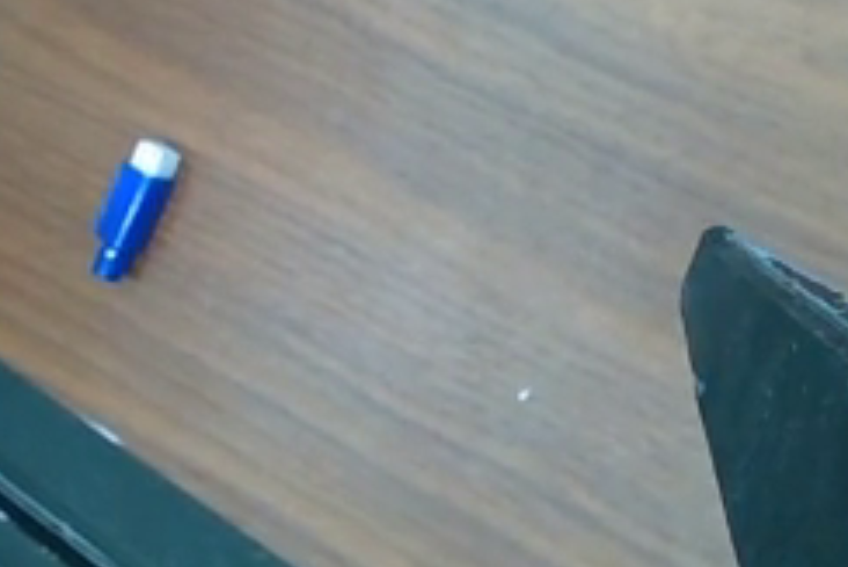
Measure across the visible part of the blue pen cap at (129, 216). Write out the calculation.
Real span ~ 4.2 cm
Opposite edges: (100, 275), (165, 144)
Span in pixels = sqrt((165 - 100)**2 + (275 - 144)**2) = 146 px
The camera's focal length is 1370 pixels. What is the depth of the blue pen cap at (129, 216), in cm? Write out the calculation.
Depth = focal length * real span / span in pixels = 1370 * 4.2 / 146 = 39.4 cm
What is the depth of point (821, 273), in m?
0.307
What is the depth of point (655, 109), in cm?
32.8
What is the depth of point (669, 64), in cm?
32.8
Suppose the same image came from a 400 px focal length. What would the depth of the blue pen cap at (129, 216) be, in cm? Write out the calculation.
Depth = focal length * real span / span in pixels = 400 * 4.2 / 146 = 11.5 cm
